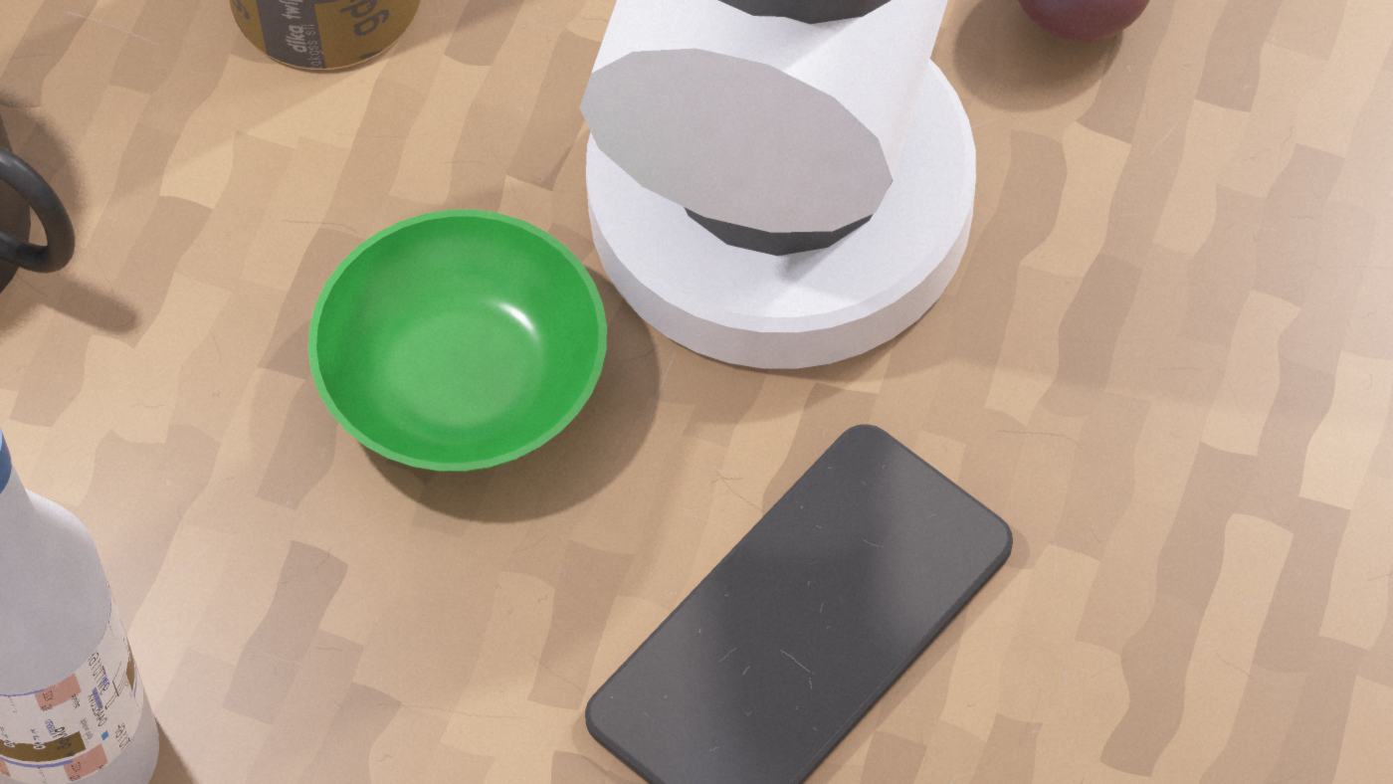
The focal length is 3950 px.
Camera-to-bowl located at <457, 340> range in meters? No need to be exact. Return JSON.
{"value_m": 1.4}
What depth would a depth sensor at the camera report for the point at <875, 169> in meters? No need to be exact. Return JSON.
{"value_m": 1.3}
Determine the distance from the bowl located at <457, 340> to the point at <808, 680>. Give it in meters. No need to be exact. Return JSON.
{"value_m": 0.2}
